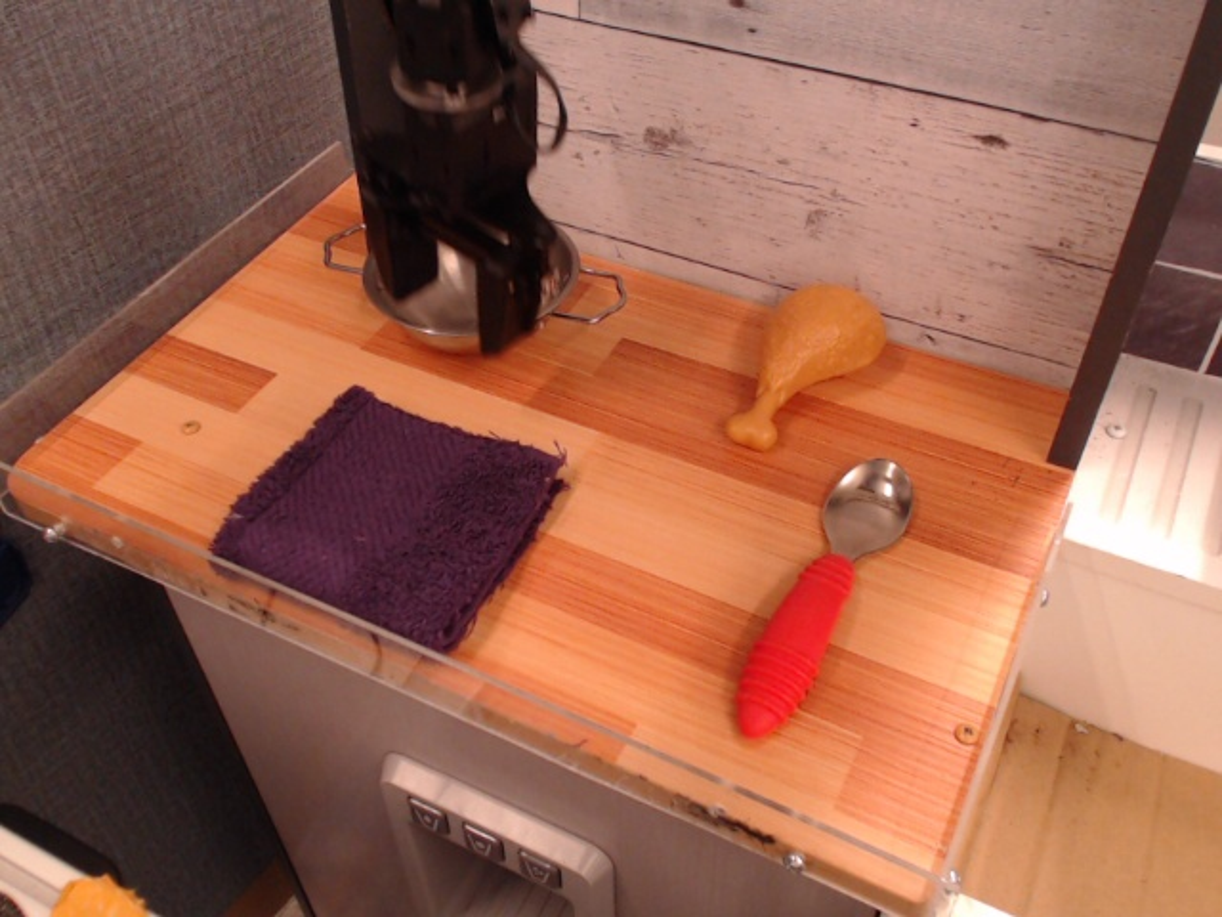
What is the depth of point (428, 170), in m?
0.44
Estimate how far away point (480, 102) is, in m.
0.41
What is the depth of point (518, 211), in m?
0.44
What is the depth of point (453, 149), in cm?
42.4
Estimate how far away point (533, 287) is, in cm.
45.0
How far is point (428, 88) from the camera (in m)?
0.41
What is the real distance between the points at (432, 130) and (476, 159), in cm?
2.0
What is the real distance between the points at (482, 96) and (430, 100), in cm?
1.8
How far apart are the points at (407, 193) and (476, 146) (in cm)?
5.4
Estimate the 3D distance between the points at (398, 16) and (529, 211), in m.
0.08
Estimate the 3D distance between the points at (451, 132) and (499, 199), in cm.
3.4
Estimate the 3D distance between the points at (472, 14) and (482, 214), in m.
0.07
